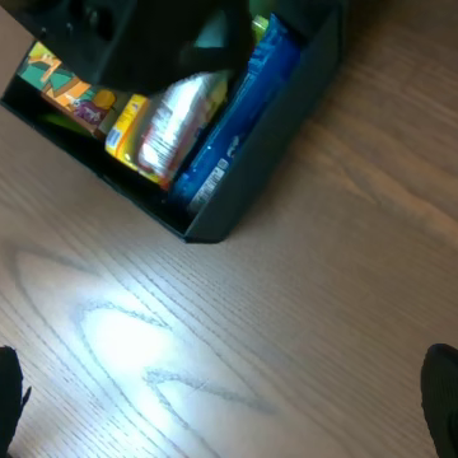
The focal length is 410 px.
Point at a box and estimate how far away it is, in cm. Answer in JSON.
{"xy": [209, 229], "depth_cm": 30.4}
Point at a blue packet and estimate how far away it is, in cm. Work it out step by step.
Location: (276, 55)
Opposite edges: (186, 209), (288, 32)
Span in pixels = sqrt((288 - 186)**2 + (209 - 32)**2) = 204 px
Real span ~ 15.0 cm
Depth = focal length * real span / span in pixels = 410 * 15.0 / 204 = 30.1 cm
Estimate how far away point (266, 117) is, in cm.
26.8
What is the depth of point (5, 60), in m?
0.43
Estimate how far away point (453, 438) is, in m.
0.08
